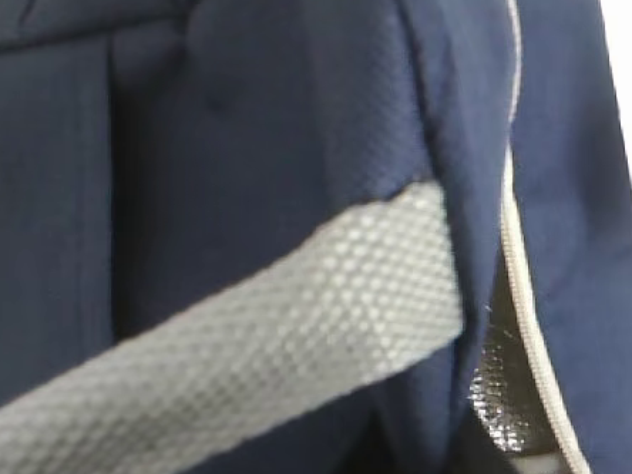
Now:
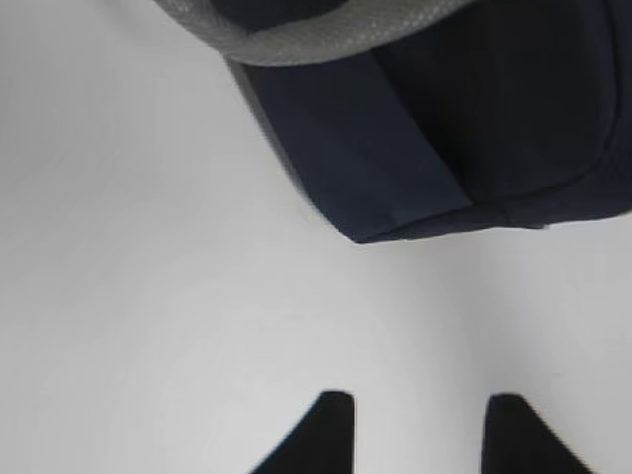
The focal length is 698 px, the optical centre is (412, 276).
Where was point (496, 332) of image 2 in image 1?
out of view
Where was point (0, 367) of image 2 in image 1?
out of view
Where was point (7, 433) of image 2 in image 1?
out of view
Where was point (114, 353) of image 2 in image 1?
out of view
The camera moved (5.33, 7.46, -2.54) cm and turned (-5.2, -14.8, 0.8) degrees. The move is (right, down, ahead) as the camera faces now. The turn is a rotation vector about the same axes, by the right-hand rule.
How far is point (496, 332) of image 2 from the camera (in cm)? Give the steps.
Match in image 1: out of view, so can't triangulate
Depth by eye ~ 35.0 cm
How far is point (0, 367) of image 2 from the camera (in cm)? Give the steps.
Match in image 1: out of view, so can't triangulate
Depth by eye ~ 27.3 cm
